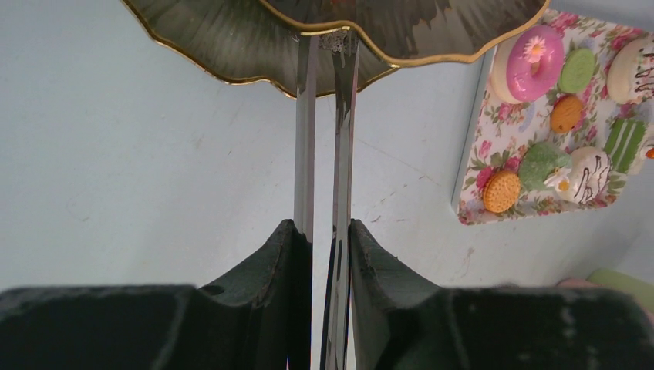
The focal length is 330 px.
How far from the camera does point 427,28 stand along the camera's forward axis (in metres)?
0.120

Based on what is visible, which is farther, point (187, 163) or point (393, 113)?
point (393, 113)

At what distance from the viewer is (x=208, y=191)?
25.2 cm

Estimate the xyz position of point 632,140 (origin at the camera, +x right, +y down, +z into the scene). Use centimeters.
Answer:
(36.7, -5.5, 39.7)

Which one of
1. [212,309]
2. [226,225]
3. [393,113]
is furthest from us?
[393,113]

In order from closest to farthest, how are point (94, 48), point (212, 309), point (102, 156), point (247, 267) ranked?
1. point (212, 309)
2. point (247, 267)
3. point (94, 48)
4. point (102, 156)

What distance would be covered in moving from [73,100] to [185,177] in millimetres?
80

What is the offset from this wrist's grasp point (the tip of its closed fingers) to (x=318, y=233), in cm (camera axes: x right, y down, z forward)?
(-0.7, 2.6, 15.5)

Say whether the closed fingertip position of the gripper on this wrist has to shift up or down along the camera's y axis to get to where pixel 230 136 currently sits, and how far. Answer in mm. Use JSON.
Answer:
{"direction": "up", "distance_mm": 54}

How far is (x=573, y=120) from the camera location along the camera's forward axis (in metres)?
0.369

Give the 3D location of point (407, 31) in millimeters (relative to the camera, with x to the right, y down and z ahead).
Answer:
(28, -55, 117)

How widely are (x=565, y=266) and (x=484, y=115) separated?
1.079ft

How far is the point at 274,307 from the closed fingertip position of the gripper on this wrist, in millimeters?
75

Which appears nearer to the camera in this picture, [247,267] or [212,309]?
[212,309]

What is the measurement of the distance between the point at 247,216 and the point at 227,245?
29 mm

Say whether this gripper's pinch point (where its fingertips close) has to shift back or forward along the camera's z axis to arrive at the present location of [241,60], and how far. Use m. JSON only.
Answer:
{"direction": "forward", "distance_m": 0.051}

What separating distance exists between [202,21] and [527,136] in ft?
1.117

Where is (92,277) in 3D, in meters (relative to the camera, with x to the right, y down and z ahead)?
(-0.175, 0.067, 0.241)

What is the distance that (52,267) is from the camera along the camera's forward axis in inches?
9.04

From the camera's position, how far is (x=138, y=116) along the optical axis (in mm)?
217

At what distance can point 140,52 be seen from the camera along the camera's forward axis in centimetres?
20.5

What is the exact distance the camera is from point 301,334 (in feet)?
0.368

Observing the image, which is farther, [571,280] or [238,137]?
[571,280]

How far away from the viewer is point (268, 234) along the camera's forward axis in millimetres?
285

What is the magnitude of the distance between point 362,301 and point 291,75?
162 millimetres

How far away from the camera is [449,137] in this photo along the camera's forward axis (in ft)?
1.059

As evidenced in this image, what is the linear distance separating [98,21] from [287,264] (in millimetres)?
194
